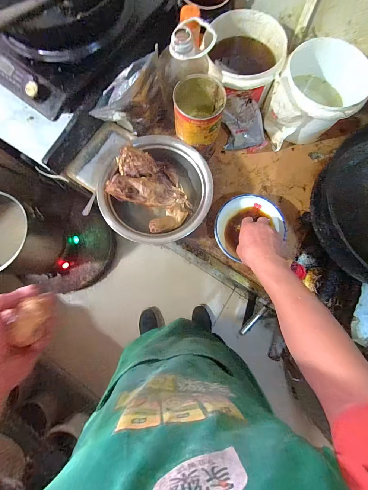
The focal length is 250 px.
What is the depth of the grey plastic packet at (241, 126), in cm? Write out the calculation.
Opposite edges: (243, 95), (243, 149)
Physical size ≈ 13.4 cm
Size in pixels = 149 - 95 = 54 px
Distance from the camera = focal length × physical size / size in pixels = 250 × 13.4 / 54 = 62.0 cm
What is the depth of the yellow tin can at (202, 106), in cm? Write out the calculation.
Opposite edges: (199, 74), (199, 147)
Physical size ≈ 15.6 cm
Size in pixels = 147 - 74 = 73 px
Distance from the camera = focal length × physical size / size in pixels = 250 × 15.6 / 73 = 53.4 cm
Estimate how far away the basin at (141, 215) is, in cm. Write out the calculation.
Opposite edges: (95, 190), (214, 190)
Physical size ≈ 26.9 cm
Size in pixels = 214 - 95 = 119 px
Distance from the camera = focal length × physical size / size in pixels = 250 × 26.9 / 119 = 56.5 cm
